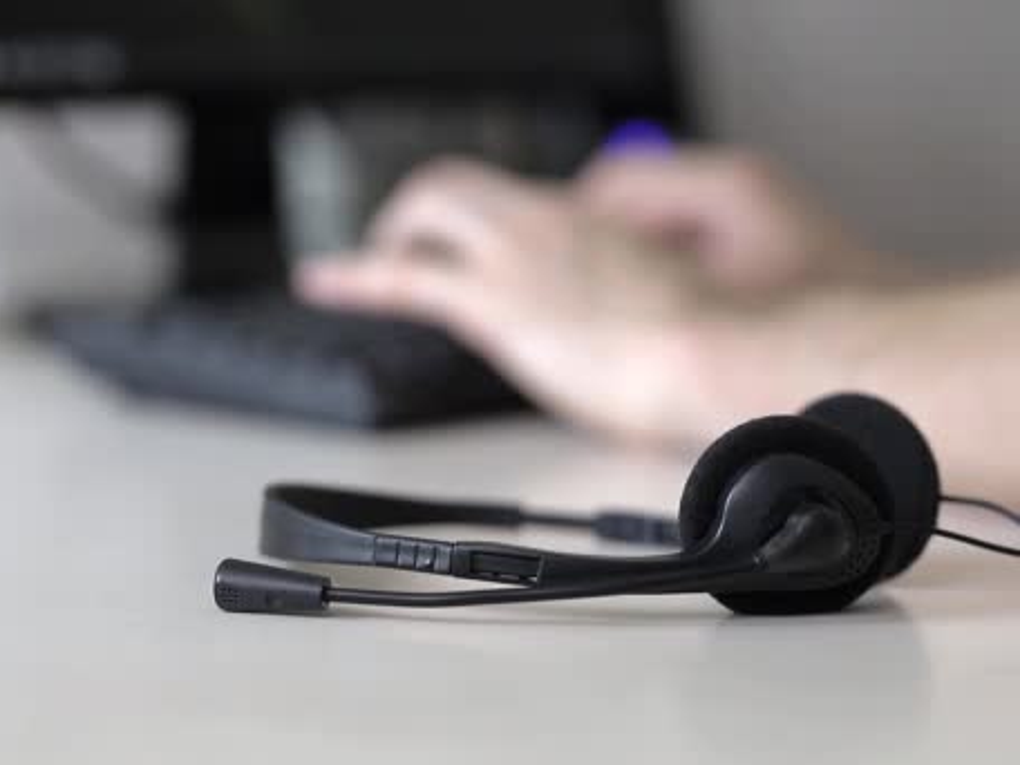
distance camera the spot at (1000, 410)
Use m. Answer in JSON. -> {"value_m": 1.04}
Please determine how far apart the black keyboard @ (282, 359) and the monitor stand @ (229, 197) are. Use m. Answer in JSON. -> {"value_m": 0.53}
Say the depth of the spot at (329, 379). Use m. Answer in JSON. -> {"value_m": 1.19}
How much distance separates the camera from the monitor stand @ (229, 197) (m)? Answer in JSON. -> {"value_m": 1.72}
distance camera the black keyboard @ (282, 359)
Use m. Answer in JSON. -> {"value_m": 1.21}
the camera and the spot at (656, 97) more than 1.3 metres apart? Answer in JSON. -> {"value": true}
